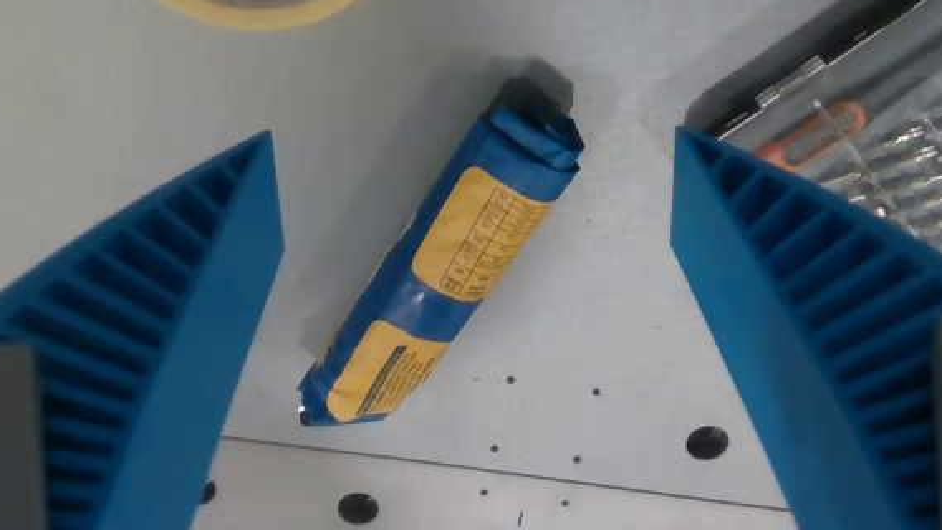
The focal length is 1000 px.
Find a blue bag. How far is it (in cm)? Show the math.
Location: (447, 259)
Edge pixels: (326, 424), (557, 103)
Apparent size = sqrt((557 - 326)^2 + (424 - 103)^2) = 395 px
Real size ≈ 15.0 cm
Depth = focal length * real size / apparent size = 1000 * 15.0 / 395 = 38.0 cm
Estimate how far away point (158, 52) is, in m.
0.346
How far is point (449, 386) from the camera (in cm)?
41.0
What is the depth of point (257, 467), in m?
0.428
